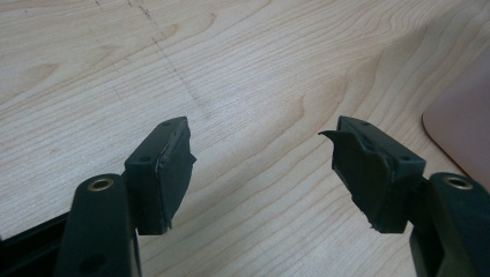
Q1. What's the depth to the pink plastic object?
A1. The z-distance from the camera to the pink plastic object is 176 mm.

